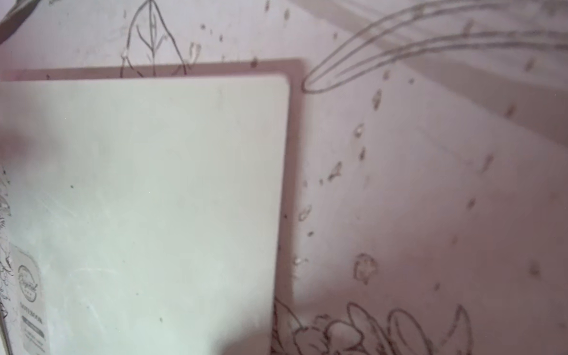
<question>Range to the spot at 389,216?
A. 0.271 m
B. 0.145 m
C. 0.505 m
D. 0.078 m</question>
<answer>D. 0.078 m</answer>
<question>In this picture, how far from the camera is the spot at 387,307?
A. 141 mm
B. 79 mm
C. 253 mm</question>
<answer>B. 79 mm</answer>
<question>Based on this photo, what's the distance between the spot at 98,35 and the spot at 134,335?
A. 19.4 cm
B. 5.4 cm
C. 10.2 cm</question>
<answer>C. 10.2 cm</answer>
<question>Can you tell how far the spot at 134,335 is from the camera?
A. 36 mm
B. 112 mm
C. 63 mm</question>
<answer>B. 112 mm</answer>
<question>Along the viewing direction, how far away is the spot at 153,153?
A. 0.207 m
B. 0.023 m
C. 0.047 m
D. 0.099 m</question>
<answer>D. 0.099 m</answer>
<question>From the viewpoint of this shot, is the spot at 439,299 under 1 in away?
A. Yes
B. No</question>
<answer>B. No</answer>
